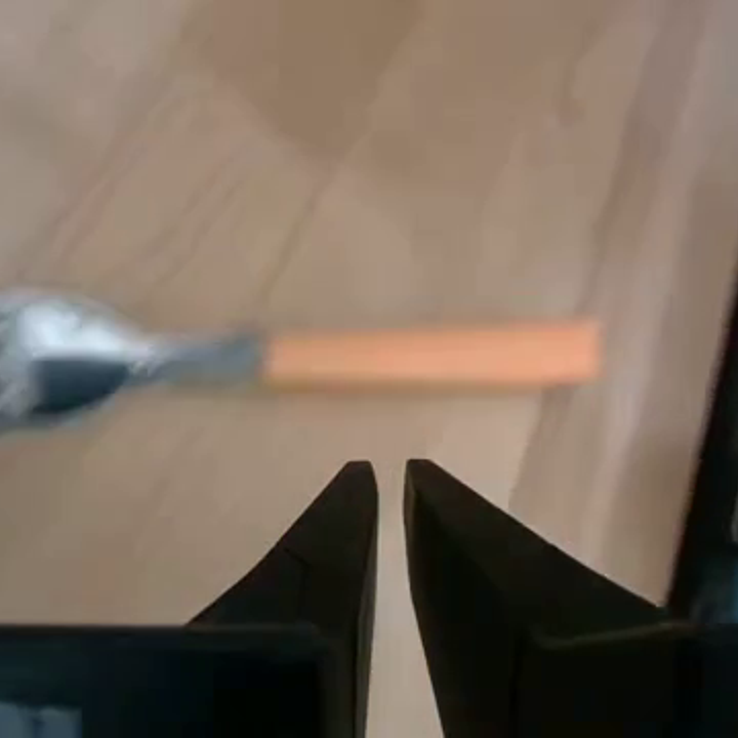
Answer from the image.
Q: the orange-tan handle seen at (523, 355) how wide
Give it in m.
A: I'd say 0.015 meters.
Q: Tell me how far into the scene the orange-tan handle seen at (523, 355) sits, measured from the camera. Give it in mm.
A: Somewhere near 186 millimeters.
